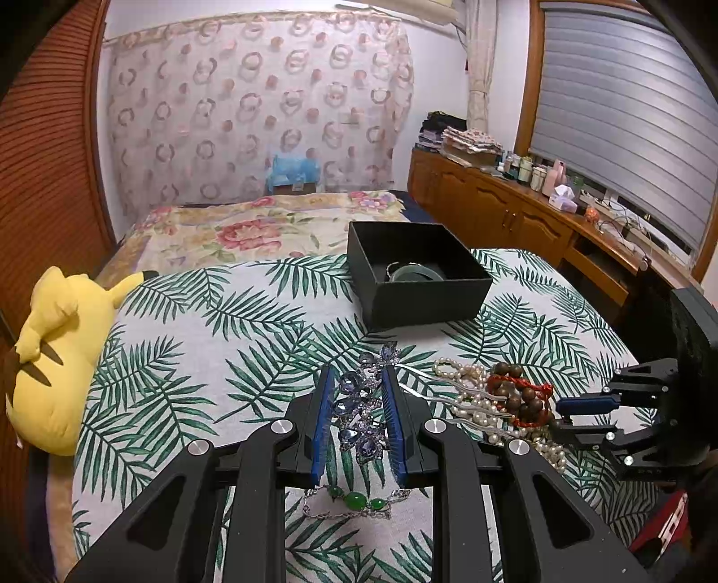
From the viewpoint of this photo, point <456, 428> is eight centimetres away.
Of the pair point <317, 403> and point <467, 515>, the one farther out is point <317, 403>.
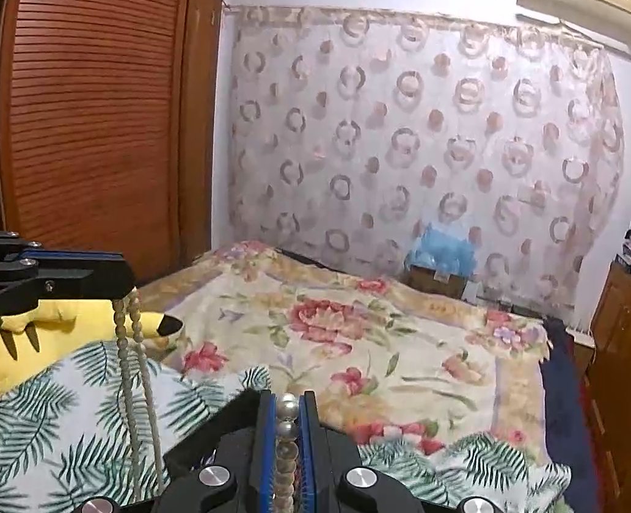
From the viewpoint of this photo, point <610, 335> is one hundred forty-eight centimetres away.
Of the pair point <455, 98> and point <236, 174>, the one farther out is point <236, 174>.
